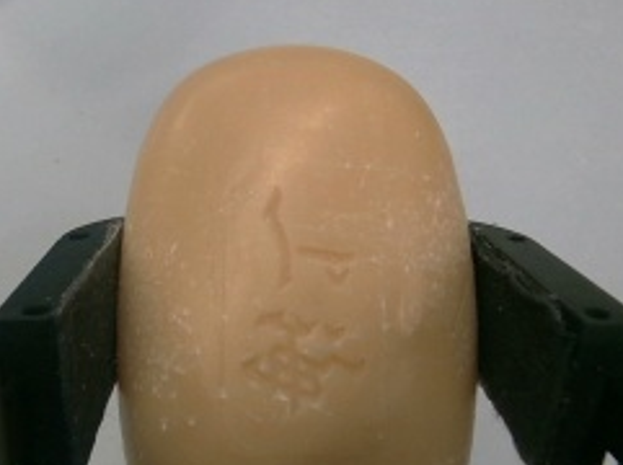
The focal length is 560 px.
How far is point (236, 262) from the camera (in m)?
0.079
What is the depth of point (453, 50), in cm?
20.0
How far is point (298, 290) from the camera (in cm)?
7.8
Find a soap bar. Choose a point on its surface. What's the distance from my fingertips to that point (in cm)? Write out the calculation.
Where the fingertips would meet: pixel (281, 249), depth ~ 10.8 cm
Soap bar: pixel (298, 311), depth ~ 7.8 cm
Ahead = object depth - fingertip depth = 7.8 - 10.8 = -3.0 cm
Right of the fingertips ~ 0.1 cm
Down from the fingertips ~ 1.0 cm
Distance = sqrt(ahead**2 + right**2 + down**2) = sqrt((-3.0)**2 + 0.1**2 + 1.0**2) = 3.2 cm
